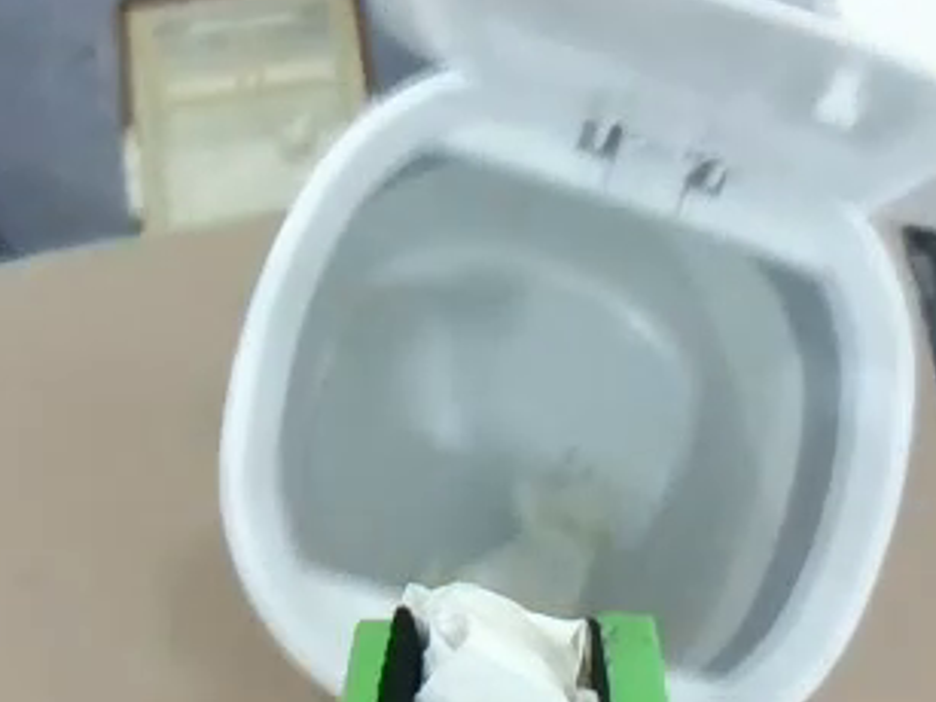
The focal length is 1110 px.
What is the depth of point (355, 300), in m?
0.22
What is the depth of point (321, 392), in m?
0.22
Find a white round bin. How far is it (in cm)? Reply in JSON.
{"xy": [580, 331], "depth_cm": 24.3}
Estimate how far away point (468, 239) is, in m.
0.23
